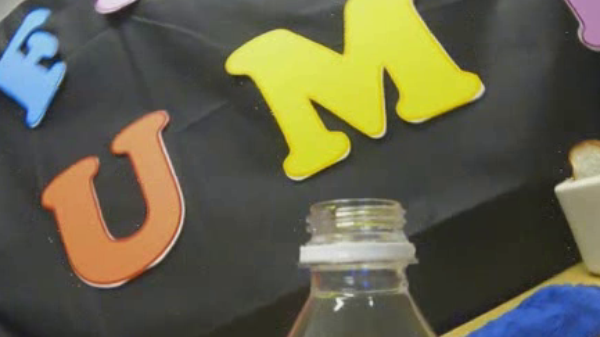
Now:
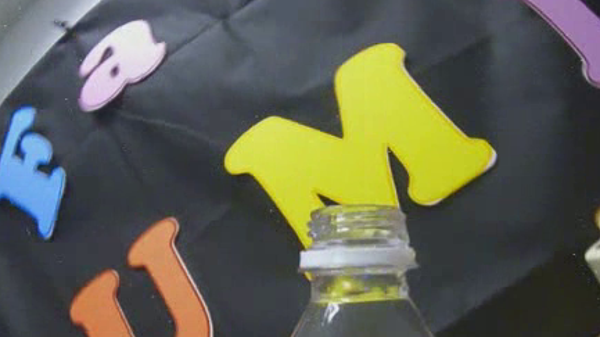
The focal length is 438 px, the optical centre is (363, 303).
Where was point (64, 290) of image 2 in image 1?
[41, 175]
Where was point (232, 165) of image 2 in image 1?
[232, 67]
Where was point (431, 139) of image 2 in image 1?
[426, 66]
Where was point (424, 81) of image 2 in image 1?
[429, 17]
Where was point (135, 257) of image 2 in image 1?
[119, 144]
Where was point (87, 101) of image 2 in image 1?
[103, 5]
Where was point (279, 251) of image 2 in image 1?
[263, 148]
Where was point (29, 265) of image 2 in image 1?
[11, 151]
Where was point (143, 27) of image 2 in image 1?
out of view
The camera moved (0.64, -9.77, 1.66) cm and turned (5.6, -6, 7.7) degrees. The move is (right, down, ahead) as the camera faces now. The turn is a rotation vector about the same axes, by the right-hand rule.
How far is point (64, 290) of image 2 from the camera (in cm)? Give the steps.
In image 1: (41, 175)
Lens distortion: too large to triangulate
Estimated depth ≈ 70.2 cm
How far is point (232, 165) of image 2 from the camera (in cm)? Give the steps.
In image 1: (232, 67)
Lens distortion: too large to triangulate
Estimated depth ≈ 61.5 cm
